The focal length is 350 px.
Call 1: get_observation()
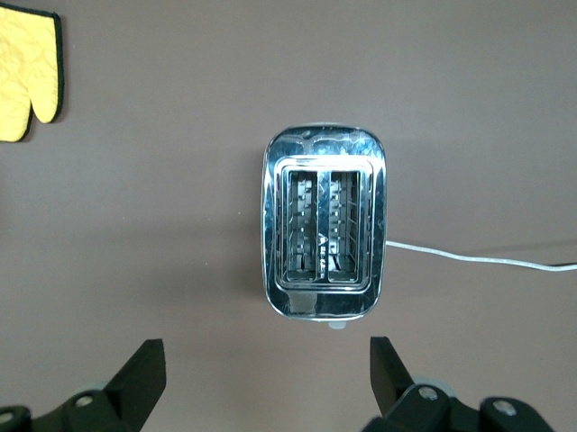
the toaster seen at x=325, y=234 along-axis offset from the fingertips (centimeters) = 26.9
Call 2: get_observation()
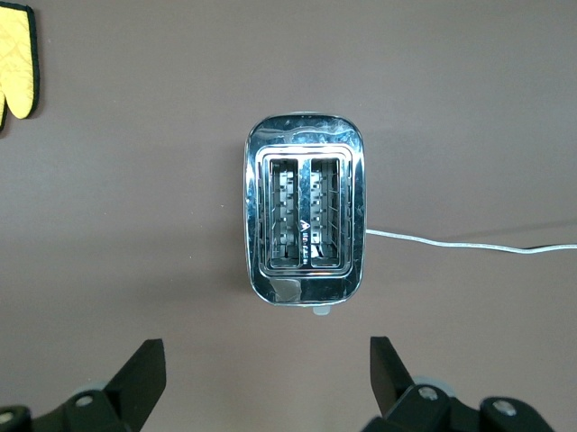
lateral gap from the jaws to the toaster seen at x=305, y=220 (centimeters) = right 3.2
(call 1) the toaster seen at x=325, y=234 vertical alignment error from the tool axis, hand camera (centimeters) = up 0.8
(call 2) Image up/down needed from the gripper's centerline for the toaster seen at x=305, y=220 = up
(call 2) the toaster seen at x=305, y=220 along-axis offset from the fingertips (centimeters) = 28.0
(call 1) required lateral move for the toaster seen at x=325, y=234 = right
